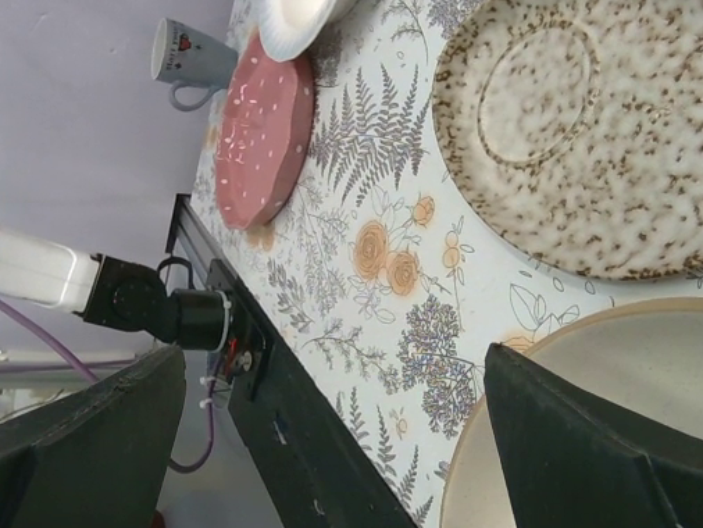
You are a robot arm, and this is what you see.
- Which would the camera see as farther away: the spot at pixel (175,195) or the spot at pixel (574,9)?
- The spot at pixel (175,195).
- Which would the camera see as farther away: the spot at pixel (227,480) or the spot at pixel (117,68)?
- The spot at pixel (117,68).
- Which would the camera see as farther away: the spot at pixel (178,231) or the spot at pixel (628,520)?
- The spot at pixel (178,231).
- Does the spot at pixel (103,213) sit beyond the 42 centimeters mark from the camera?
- Yep.
